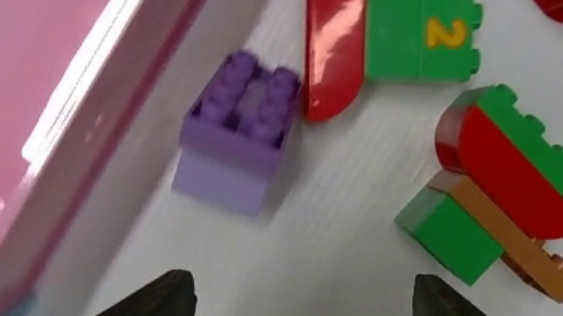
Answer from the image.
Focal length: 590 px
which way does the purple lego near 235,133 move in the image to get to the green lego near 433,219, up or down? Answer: Down.
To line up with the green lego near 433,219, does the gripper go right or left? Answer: Right.
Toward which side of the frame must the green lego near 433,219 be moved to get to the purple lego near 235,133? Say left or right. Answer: Left.
